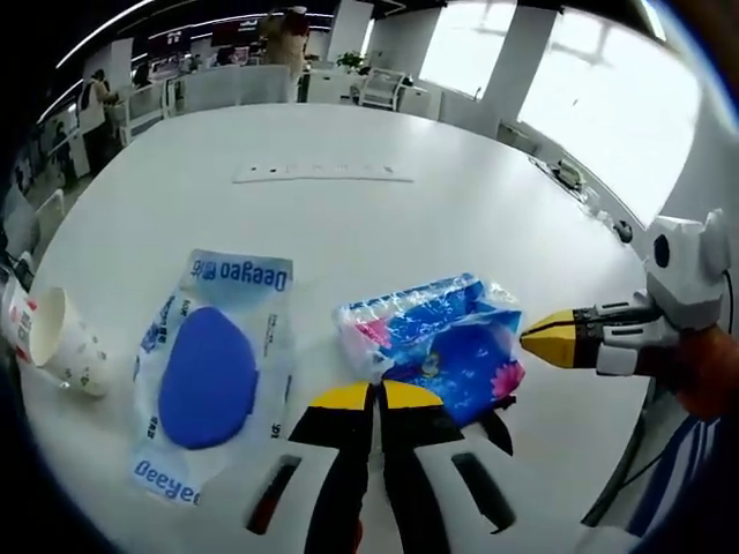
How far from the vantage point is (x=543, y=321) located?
0.509ft

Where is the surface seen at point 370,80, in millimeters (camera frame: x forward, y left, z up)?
(2323, 76, 2437)

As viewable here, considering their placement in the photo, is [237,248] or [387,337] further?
[237,248]

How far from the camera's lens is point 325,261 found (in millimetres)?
231

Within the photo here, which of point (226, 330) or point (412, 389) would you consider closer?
point (412, 389)

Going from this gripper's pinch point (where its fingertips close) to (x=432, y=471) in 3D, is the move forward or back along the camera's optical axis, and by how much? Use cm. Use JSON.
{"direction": "back", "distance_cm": 7.6}

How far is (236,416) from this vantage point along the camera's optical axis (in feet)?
0.384

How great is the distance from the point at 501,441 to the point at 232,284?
24.7cm

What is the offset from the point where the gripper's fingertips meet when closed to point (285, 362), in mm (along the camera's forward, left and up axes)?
(29, 60, -10)

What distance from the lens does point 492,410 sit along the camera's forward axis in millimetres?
152

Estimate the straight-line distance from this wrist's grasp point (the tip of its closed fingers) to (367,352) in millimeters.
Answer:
10

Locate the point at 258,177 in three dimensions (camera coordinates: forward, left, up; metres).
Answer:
(0.306, 0.172, 0.144)

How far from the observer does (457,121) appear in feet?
3.846

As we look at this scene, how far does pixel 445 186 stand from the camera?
16.19 inches

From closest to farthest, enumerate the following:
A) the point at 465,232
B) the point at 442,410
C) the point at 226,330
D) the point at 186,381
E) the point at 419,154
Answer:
the point at 442,410 < the point at 186,381 < the point at 226,330 < the point at 465,232 < the point at 419,154

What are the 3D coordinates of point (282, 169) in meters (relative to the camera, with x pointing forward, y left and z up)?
(0.333, 0.145, 0.165)

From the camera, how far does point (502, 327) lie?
6.24 inches

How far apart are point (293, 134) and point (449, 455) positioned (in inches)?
22.38

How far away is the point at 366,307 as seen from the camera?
150 millimetres

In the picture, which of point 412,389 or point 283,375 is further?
point 283,375

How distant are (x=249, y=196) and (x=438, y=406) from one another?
30.8 centimetres

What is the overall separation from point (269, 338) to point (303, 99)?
307.6 cm

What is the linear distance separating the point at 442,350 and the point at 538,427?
0.481 ft

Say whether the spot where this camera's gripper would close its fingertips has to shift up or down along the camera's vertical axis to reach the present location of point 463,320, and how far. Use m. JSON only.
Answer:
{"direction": "up", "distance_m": 0.020}

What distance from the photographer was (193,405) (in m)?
0.110

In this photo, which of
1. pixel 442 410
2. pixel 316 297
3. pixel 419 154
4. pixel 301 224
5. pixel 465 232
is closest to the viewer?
pixel 442 410

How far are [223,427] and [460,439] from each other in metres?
0.139
